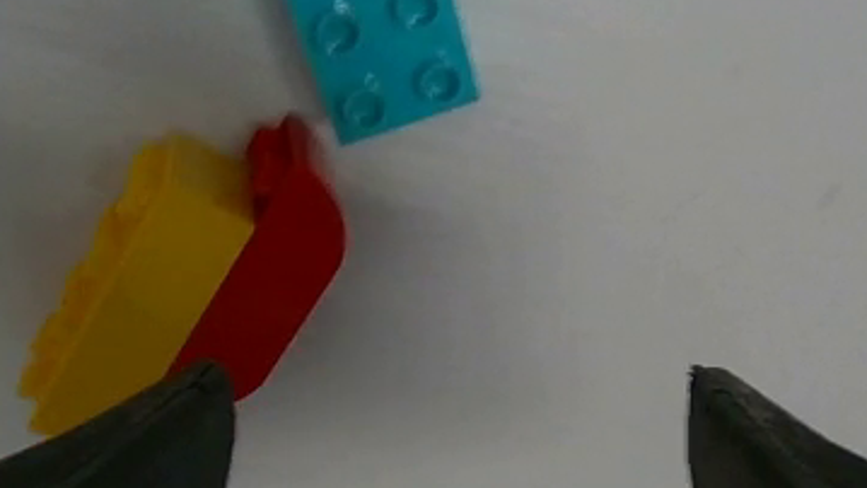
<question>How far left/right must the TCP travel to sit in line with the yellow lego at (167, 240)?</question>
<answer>0.058 metres left, roughly.</answer>
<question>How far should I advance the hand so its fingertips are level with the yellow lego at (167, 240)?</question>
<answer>The yellow lego at (167, 240): 0.040 metres.</answer>
